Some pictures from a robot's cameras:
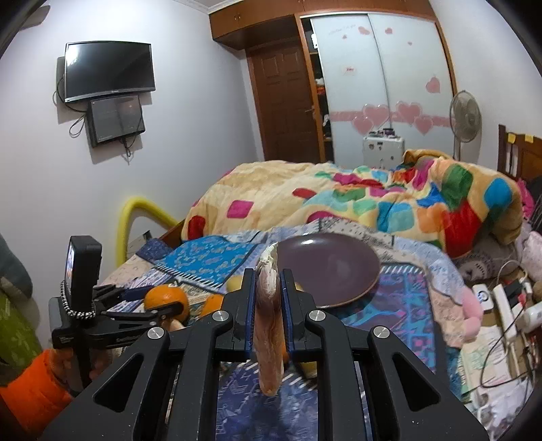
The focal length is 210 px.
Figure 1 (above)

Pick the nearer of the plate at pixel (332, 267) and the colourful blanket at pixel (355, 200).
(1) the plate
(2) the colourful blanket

1

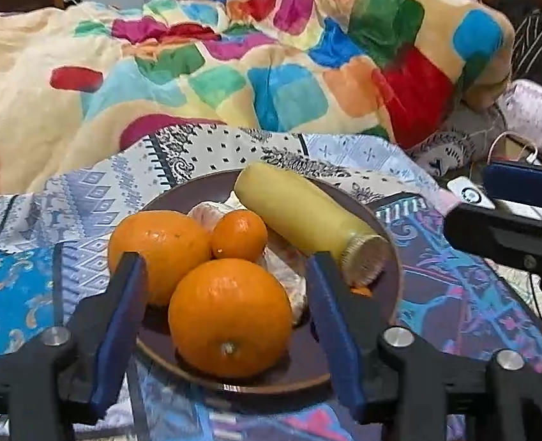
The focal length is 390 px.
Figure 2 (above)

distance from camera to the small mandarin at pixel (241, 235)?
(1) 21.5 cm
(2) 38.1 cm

1

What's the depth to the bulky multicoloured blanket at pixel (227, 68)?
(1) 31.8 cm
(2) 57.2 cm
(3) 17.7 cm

2

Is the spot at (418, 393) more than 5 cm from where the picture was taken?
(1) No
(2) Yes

2

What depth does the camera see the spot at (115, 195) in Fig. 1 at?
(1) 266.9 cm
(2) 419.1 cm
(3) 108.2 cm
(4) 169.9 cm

3

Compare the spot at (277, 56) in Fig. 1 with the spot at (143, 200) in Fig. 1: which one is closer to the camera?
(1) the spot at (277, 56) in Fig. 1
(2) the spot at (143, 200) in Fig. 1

2

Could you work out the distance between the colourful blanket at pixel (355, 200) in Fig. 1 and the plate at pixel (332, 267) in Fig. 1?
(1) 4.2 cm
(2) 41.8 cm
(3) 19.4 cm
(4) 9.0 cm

2

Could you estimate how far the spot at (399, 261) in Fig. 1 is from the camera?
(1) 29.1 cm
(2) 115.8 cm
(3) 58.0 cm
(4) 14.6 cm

1

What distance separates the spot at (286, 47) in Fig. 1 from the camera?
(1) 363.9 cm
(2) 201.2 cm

2

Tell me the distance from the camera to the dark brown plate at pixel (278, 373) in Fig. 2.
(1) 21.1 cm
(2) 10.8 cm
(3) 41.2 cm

1

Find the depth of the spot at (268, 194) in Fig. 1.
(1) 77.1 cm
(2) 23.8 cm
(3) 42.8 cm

1

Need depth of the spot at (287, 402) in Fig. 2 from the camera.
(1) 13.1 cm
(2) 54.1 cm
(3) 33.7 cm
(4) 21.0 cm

4

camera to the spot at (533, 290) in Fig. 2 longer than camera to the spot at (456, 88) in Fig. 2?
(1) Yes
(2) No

2

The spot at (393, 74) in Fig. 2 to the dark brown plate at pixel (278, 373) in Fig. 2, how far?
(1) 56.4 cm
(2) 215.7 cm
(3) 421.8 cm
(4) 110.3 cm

1

